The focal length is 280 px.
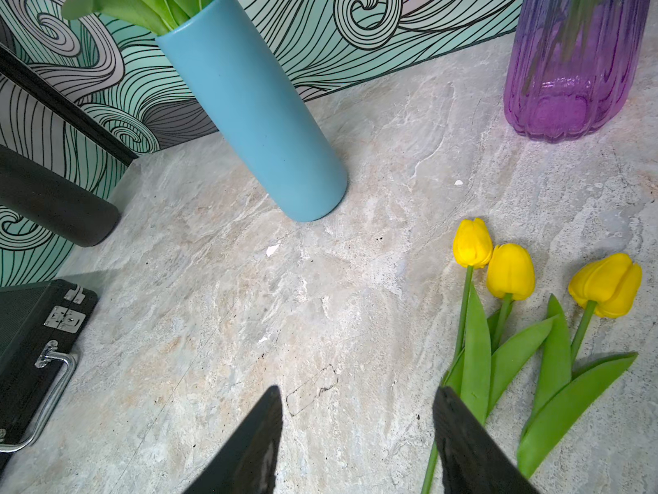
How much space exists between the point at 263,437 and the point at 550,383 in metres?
0.20

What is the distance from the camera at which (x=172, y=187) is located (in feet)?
2.02

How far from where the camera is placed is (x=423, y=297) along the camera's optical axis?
265mm

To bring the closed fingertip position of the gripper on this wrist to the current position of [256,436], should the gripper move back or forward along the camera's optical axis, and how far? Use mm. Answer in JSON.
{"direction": "back", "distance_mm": 21}

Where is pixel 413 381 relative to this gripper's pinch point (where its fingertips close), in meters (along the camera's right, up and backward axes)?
(0.064, -0.059, -0.139)

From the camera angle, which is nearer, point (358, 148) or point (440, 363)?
point (440, 363)

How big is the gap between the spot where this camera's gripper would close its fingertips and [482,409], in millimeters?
144

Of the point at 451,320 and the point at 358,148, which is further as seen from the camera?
the point at 358,148

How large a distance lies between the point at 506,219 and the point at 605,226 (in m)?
0.08

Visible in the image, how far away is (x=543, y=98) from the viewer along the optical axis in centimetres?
24.9

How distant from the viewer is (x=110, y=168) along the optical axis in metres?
0.81

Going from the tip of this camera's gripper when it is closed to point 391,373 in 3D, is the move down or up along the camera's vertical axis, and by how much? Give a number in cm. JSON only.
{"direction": "down", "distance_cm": 5.6}

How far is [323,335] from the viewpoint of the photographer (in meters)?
0.29

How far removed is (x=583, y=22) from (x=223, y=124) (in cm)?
32.0

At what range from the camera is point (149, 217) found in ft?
1.95

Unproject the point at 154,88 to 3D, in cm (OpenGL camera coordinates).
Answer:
(-38.5, 32.9, -65.1)

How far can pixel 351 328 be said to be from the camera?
28.3cm

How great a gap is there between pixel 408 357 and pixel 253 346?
178 mm

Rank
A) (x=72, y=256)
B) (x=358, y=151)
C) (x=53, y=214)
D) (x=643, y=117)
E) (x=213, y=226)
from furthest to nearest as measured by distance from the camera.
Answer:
(x=72, y=256), (x=53, y=214), (x=213, y=226), (x=358, y=151), (x=643, y=117)

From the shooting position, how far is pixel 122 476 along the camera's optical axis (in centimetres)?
32.0

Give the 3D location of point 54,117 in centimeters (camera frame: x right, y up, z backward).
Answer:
(-64.4, 28.5, -71.3)

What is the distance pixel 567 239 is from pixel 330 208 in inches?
9.98

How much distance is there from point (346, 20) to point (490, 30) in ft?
0.78

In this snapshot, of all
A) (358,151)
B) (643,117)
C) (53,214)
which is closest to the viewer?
(643,117)

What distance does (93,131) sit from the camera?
765 millimetres

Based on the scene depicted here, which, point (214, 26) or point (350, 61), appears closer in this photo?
point (214, 26)

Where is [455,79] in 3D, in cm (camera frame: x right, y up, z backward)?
(19.2, 23.5, -39.9)
